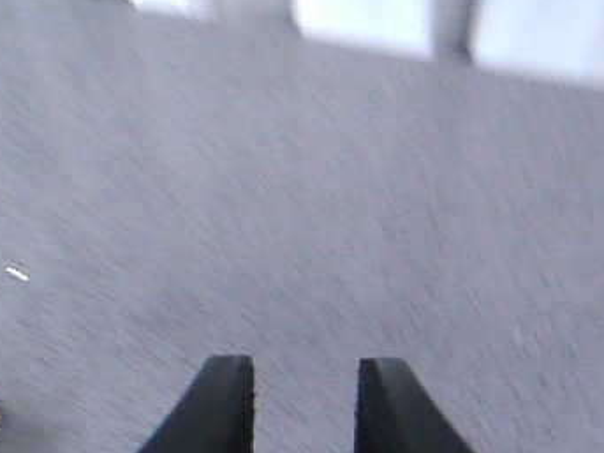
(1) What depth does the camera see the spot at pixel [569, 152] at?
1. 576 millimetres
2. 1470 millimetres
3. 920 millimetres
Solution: 1. 576 millimetres
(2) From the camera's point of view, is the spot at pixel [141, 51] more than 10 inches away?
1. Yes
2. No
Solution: 1. Yes
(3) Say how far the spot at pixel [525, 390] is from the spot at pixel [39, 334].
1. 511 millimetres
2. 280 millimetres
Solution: 2. 280 millimetres
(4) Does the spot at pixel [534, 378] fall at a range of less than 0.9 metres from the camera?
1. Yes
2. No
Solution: 1. Yes
